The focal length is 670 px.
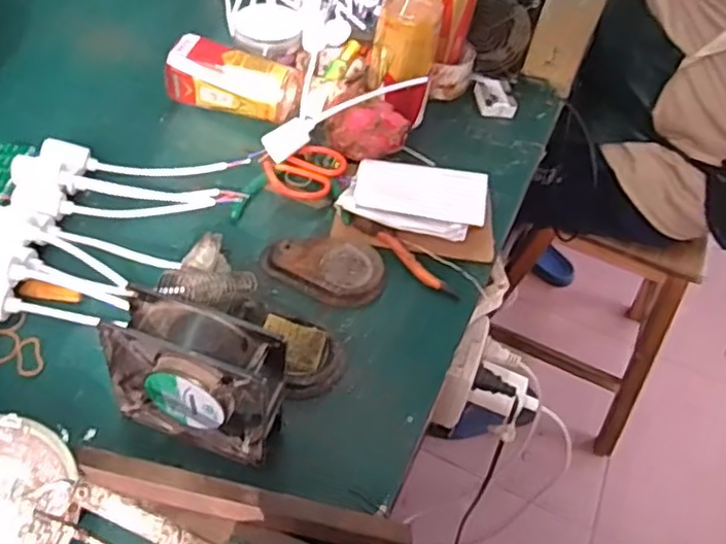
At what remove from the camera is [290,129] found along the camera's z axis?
0.704 m

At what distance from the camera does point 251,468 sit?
1.632 ft

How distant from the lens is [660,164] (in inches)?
40.44

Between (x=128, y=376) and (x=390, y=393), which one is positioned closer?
(x=128, y=376)

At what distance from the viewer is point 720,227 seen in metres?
1.065

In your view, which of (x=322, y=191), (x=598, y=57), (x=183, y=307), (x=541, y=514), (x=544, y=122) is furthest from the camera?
(x=541, y=514)

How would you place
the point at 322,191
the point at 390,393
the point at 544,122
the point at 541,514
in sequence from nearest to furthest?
the point at 390,393, the point at 322,191, the point at 544,122, the point at 541,514

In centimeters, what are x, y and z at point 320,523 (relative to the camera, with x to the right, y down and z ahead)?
(-2.9, 17.1, 45.7)

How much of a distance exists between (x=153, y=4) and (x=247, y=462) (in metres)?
0.717

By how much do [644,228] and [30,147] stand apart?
89.4 cm

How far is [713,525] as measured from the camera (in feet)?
4.490

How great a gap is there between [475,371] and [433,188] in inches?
7.33

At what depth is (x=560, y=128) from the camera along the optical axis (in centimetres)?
103.0

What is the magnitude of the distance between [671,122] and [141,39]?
741mm

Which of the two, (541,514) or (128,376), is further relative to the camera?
(541,514)

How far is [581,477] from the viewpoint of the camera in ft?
4.614

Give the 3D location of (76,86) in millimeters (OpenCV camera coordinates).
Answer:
(-345, -224, 786)

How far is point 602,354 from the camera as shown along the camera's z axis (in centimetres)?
147.2

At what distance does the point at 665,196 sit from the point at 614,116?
0.141 m

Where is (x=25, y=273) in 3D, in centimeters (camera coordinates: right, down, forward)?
(-28.6, 0.1, 54.8)

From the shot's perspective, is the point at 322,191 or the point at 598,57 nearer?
the point at 322,191

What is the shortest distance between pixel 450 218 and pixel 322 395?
0.218 m

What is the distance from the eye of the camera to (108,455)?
44.9cm
